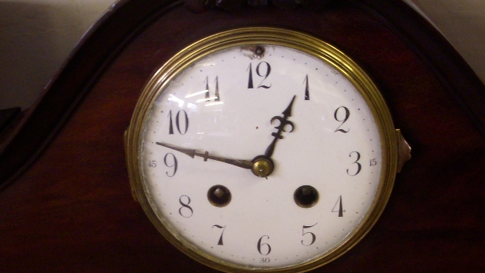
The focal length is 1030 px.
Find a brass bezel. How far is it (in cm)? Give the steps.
Pixel: (265, 39)
Edge pixels: (129, 127), (396, 145)
Apparent size = √((396 - 129)² + (145 - 127)²) = 268 px
True size ≈ 13.0 cm
Distance from the camera = focal length × true size / apparent size = 1030 × 13.0 / 268 = 50.0 cm
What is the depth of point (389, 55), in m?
0.50
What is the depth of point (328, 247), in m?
0.53
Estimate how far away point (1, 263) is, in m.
0.55
